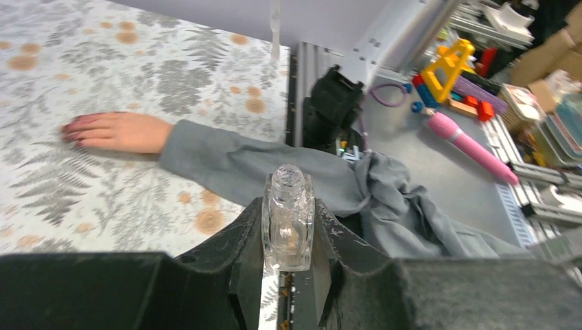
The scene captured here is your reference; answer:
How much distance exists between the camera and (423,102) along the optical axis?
0.702 m

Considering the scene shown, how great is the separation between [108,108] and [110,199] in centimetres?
17.6

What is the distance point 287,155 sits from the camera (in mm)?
485

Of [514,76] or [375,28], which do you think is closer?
[375,28]

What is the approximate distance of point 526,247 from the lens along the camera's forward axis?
22.55 inches

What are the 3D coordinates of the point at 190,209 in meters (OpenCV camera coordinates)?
(-0.152, 0.061, 0.439)

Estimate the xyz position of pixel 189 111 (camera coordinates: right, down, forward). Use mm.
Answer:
(-188, -103, 540)

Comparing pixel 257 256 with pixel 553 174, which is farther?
pixel 553 174

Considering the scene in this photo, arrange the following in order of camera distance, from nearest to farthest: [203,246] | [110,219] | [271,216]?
[203,246], [271,216], [110,219]

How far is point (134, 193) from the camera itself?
16.88 inches

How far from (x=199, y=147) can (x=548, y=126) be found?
2.422m

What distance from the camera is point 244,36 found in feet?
2.322

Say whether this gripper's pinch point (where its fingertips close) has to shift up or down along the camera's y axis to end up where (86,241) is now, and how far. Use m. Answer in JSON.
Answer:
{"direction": "down", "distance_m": 0.076}

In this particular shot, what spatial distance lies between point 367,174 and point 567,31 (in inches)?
115.82

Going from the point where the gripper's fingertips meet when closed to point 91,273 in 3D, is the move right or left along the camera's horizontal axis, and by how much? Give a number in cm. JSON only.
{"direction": "left", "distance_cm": 2.0}

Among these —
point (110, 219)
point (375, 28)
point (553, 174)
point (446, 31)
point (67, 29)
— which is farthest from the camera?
point (446, 31)

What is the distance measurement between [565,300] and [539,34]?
1696 millimetres

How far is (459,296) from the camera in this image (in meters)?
0.031

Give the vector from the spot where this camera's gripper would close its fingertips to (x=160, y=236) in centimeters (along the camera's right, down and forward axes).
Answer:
(-18.1, 7.5, 25.7)

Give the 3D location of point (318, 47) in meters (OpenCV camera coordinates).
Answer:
(0.067, -0.313, 0.763)

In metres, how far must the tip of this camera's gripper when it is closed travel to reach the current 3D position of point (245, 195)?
0.323

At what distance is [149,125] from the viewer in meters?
0.449

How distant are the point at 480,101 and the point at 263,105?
0.594 meters

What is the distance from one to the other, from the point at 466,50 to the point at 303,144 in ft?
1.290

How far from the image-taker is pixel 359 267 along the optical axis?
7.0 centimetres

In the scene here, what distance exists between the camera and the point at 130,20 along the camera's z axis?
63.2 centimetres

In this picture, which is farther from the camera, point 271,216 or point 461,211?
point 461,211
